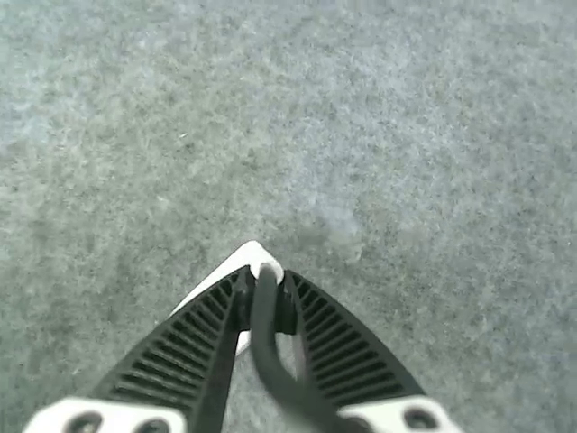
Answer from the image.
**Question:** What's the distance from my viewpoint to the spot at pixel (506,382), in inches? Round it.
**Answer:** 7 inches

**Question:** How long would a straight line from the spot at pixel (335,221) to the spot at pixel (506,382) be, in inches? Round it.
**Answer:** 4 inches

**Question:** What's the as-the-crow-flies distance from the white plug at (254,255) to the spot at pixel (105,354), in inches? Round it.
**Answer:** 3 inches

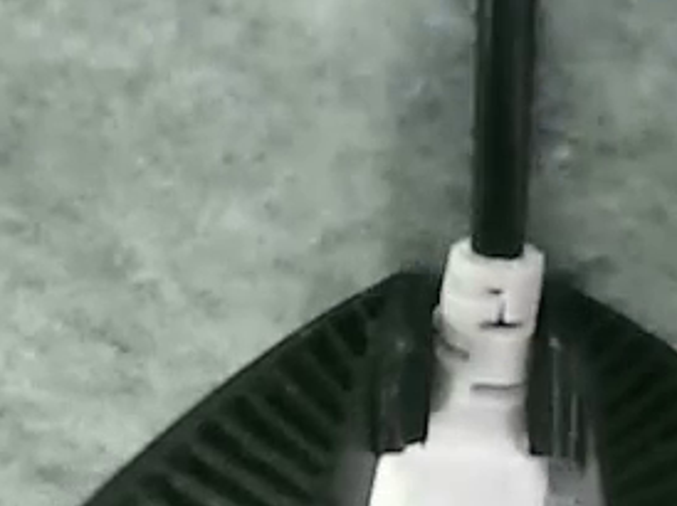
**Question:** What's the distance from my viewpoint to the white two-prong plug at (465,465), in inches? Round it.
**Answer:** 5 inches

**Question:** What's the as-the-crow-flies distance from the spot at pixel (287,393) to the white two-prong plug at (465,465), in inches? Round it.
**Answer:** 1 inch

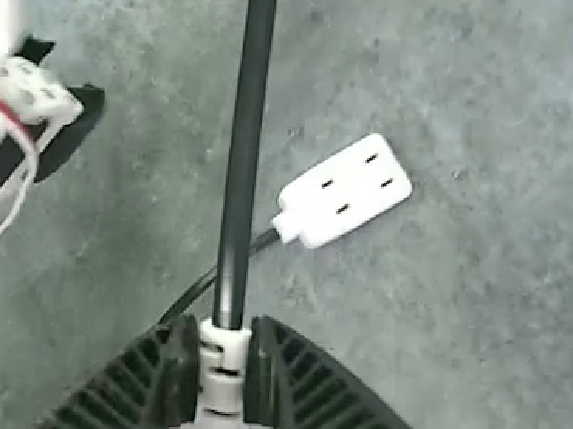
**Question:** What's the distance from my viewpoint to the white outlet socket at (343,191), in inches? Round it.
**Answer:** 11 inches

**Question:** What's the as-the-crow-flies distance from the white outlet socket at (343,191) to the spot at pixel (141,113), in inches? Round it.
**Answer:** 4 inches

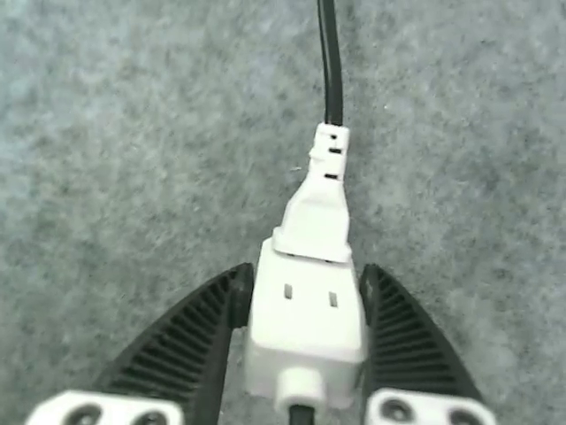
**Question:** What's the distance from my viewpoint to the white outlet socket at (307,328), in inches? Round it.
**Answer:** 4 inches

**Question:** What's the as-the-crow-flies distance from the grey carpet at (107,134) to the white outlet socket at (307,328), in inches? Round it.
**Answer:** 4 inches

